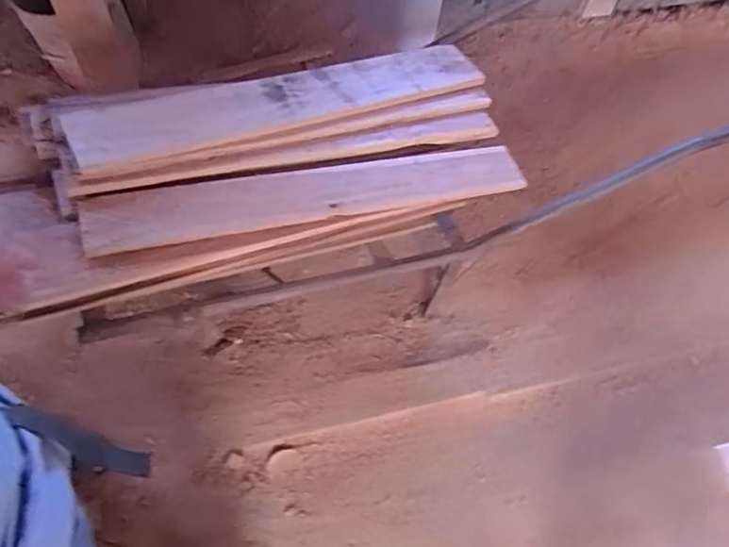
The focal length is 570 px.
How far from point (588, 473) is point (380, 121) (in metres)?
0.97

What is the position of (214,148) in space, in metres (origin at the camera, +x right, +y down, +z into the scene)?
(-0.280, -0.233, 1.062)

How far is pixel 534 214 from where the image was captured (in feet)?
4.14

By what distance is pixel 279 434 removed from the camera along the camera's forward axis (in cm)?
139.8

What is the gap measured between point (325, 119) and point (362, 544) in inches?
37.69

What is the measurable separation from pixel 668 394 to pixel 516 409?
41.0cm

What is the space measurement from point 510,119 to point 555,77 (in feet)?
0.77

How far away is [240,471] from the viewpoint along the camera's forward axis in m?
1.36

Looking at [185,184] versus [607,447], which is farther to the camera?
[607,447]

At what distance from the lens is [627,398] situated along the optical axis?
147.4 centimetres

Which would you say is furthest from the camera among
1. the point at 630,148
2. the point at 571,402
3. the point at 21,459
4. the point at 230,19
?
the point at 230,19

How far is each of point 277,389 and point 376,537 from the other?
42.1 cm

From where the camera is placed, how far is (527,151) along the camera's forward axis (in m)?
1.94

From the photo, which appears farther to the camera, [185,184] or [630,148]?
[630,148]

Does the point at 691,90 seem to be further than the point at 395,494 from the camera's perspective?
Yes

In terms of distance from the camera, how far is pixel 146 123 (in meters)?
1.06

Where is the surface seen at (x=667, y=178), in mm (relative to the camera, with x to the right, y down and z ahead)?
(957, -300, 1798)

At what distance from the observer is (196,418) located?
4.593ft

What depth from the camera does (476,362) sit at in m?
1.49

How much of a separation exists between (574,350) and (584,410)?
15.9 cm

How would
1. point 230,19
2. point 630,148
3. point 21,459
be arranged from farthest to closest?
point 230,19
point 630,148
point 21,459

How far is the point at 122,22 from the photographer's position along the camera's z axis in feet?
6.15

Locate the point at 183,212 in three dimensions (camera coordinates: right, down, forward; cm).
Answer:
(-32.2, -10.8, 101.4)
